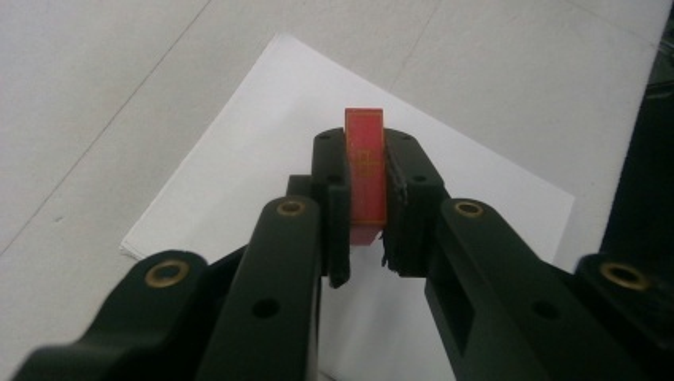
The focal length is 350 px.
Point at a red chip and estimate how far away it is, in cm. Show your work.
Position in the image: (363, 126)
Edge pixels: (363, 108), (368, 242)
Span in pixels = √((368 − 363)² + (242 − 108)²) = 134 px
Real span ≈ 4.3 cm
Distance = focal length × real span / span in pixels = 350 × 4.3 / 134 = 11.2 cm
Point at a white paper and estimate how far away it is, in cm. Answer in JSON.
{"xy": [293, 96], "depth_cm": 14.7}
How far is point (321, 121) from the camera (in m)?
0.14
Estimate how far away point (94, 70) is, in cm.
14.3
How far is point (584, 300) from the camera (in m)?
0.06
